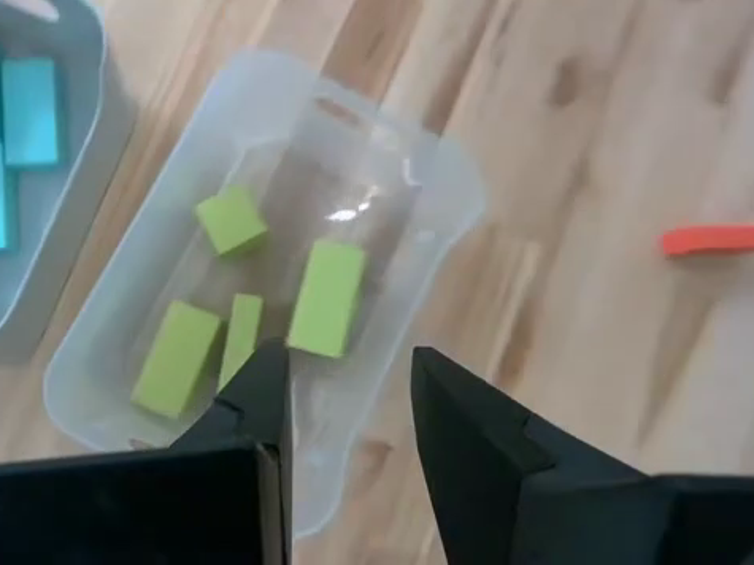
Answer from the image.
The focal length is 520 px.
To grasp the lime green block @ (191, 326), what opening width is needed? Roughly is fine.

3 cm

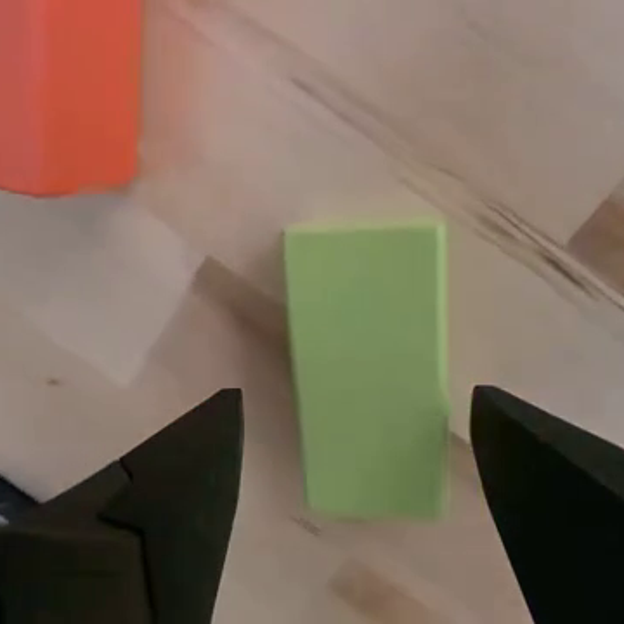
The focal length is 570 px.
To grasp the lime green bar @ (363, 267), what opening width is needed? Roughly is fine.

3 cm

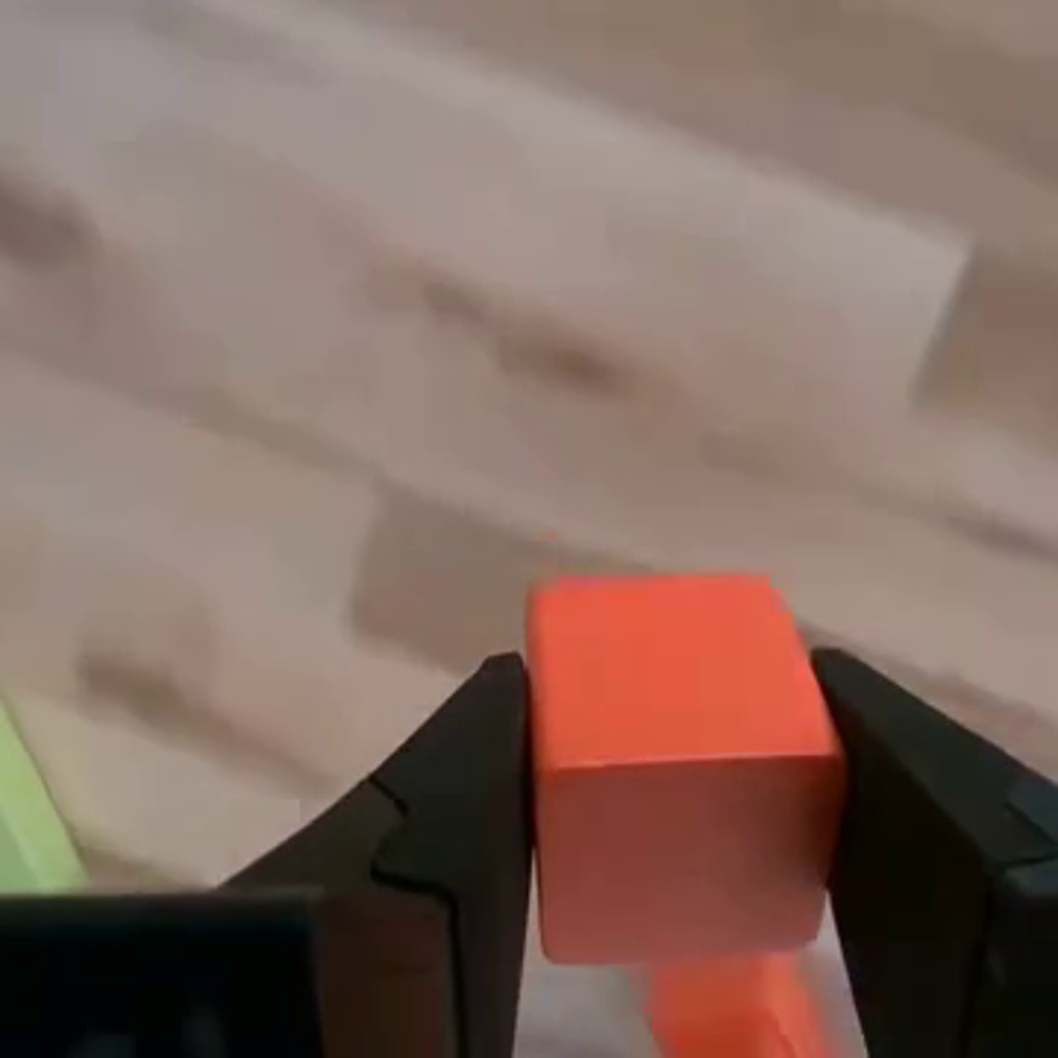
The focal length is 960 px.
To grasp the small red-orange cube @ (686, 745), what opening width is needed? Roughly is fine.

3 cm

